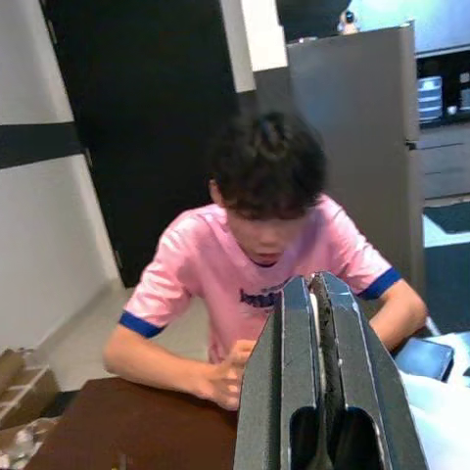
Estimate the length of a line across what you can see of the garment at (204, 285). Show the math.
Actual size ≈ 44.8 cm
Edge pixels: (120, 319), (354, 225)
Size in pixels = √((354 − 120)² + (319 − 225)²) = 252 px
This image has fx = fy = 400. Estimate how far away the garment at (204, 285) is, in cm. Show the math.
Distance = focal length × actual size ÷ size in pixels = 400 × 44.8 ÷ 252 = 71.1 cm
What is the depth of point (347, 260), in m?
0.740
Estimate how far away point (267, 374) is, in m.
0.073
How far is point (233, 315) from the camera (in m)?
0.757
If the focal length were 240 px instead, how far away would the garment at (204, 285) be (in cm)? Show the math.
Distance = focal length × actual size ÷ size in pixels = 240 × 44.8 ÷ 252 = 42.7 cm
